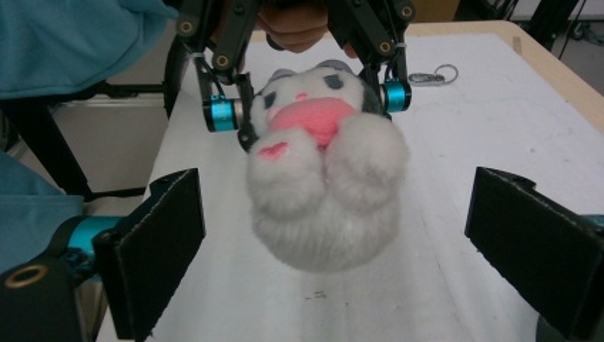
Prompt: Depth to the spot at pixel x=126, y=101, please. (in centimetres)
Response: I'd estimate 144.9 cm.

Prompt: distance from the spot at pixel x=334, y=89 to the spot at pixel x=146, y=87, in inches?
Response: That's roughly 62.5 in.

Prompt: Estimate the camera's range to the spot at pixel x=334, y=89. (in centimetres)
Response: Roughly 12.6 cm.

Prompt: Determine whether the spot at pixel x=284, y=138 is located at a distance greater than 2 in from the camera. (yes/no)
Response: yes

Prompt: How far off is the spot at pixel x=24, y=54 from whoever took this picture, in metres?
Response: It's about 0.292 m away.

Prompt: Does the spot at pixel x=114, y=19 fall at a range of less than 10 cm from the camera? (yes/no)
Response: no

